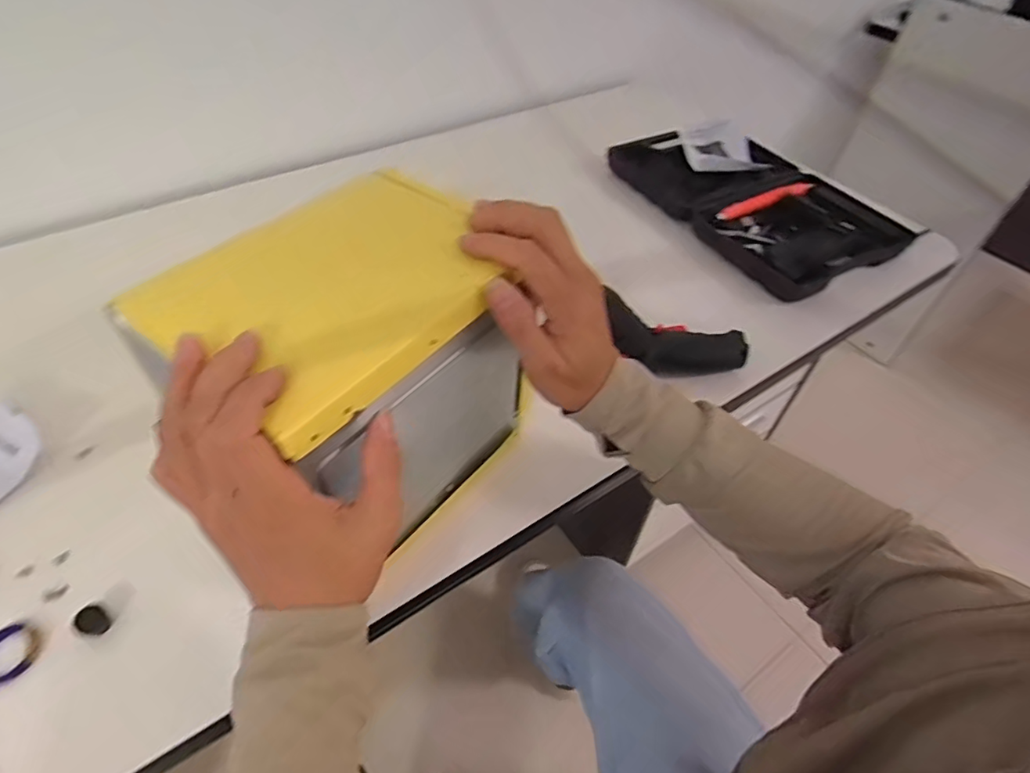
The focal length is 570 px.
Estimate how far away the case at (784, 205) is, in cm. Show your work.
Endpoints: (608, 151), (923, 233)
True size ≈ 41.4 cm
Size in the image = √((923 - 608)² + (233 - 151)²) = 325 px
Depth = focal length · true size / size in the image = 570 · 41.4 / 325 = 72.6 cm
